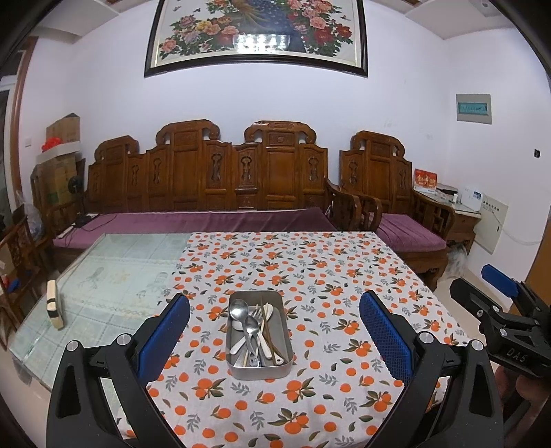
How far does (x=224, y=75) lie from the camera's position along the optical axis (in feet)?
3.985

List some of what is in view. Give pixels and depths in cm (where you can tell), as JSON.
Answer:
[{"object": "small wooden block", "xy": [53, 305]}, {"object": "steel rectangular tin", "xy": [259, 370], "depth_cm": 31.4}, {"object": "orange-print tablecloth", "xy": [331, 283], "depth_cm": 61.0}, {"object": "carved wooden sofa", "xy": [220, 193], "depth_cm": 146.7}, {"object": "armchair", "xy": [396, 207], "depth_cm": 156.0}]

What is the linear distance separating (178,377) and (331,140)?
1645mm

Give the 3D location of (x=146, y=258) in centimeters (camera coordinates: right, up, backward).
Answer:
(-48.0, -8.8, -68.2)

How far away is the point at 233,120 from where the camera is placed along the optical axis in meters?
1.368

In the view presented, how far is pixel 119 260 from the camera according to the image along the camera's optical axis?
65.3cm

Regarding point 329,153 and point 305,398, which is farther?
point 329,153

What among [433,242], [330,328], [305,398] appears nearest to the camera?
[305,398]

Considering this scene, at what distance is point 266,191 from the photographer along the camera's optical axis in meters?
1.488

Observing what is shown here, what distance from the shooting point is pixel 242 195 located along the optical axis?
1.481m

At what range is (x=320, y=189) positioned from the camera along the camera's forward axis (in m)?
1.508

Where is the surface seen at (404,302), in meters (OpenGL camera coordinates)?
(0.378, -0.198, -0.512)

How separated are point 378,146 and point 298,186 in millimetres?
763

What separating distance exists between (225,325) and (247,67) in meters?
1.630

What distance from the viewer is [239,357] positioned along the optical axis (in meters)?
0.369

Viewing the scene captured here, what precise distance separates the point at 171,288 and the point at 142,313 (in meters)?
0.120

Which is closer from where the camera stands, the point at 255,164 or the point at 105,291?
the point at 105,291

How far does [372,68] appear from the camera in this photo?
1.207 meters
